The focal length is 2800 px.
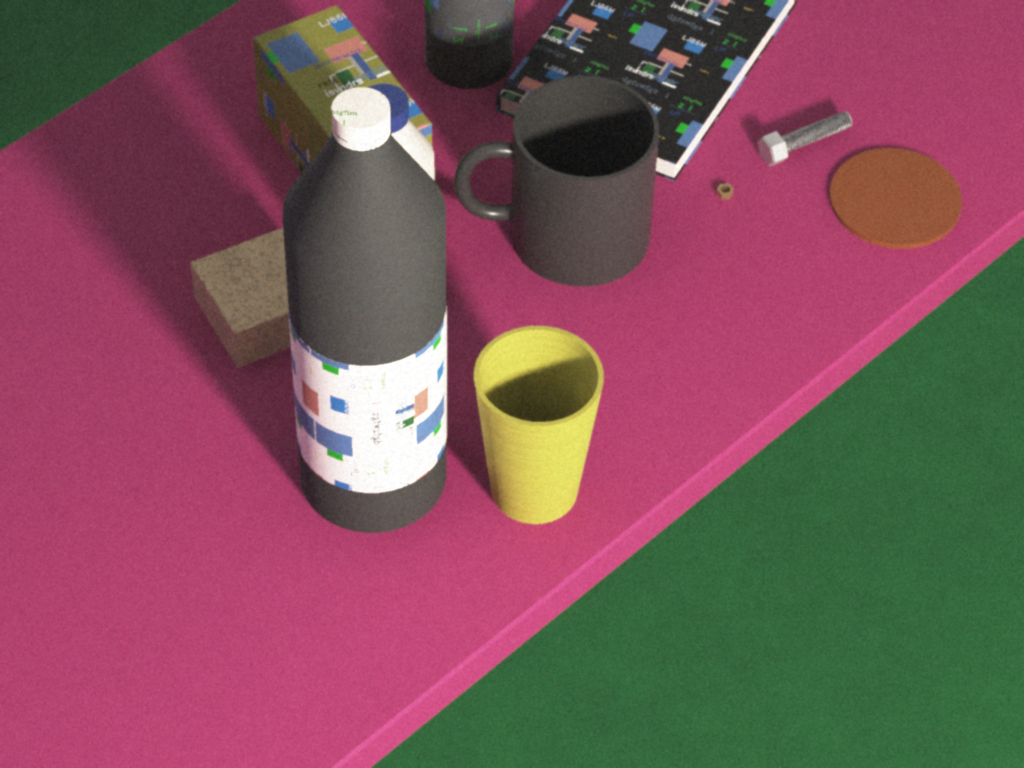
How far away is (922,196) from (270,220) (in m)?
0.425

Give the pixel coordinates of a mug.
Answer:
[571,209]

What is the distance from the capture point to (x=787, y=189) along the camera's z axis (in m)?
1.838

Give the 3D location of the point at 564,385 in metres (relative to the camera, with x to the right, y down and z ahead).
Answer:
(0.031, 0.001, 1.642)

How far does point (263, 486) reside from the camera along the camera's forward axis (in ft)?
5.499

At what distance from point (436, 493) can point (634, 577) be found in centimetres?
95.5

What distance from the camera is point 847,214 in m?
1.819

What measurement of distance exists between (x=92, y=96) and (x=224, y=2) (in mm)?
1217

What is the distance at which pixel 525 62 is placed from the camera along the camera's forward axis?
1.885 metres

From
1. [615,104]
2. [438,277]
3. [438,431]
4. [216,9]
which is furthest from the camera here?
[216,9]

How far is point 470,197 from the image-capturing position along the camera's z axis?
5.810 feet

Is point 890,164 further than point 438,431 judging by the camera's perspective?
Yes

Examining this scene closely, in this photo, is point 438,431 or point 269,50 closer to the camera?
point 438,431

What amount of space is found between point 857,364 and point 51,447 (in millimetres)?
506

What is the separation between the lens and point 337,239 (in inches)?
57.89

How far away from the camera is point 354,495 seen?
1629 millimetres

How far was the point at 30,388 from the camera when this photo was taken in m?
1.721

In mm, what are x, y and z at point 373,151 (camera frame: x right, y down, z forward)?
(-72, -120, 1448)

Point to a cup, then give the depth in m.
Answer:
(537, 392), 1.652 m
